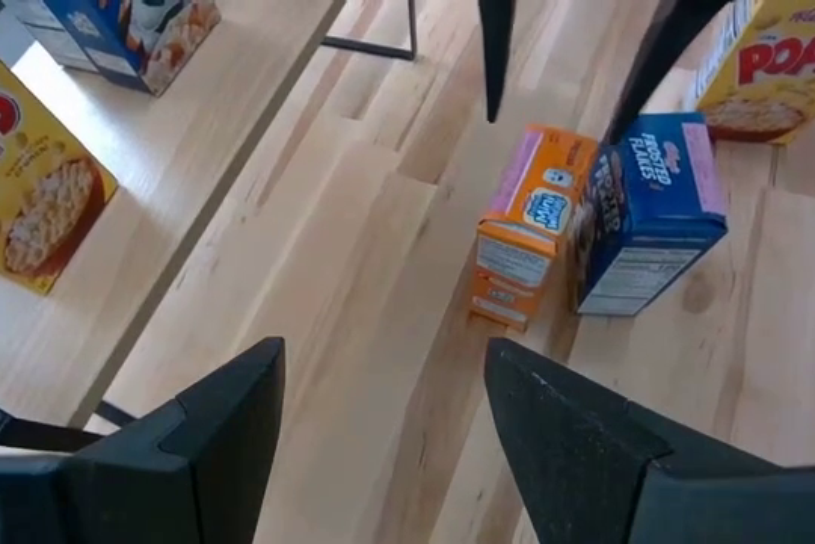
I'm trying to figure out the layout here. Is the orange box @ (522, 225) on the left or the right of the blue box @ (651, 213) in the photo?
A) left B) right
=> A) left
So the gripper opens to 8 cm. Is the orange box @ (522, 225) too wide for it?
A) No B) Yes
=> A) No
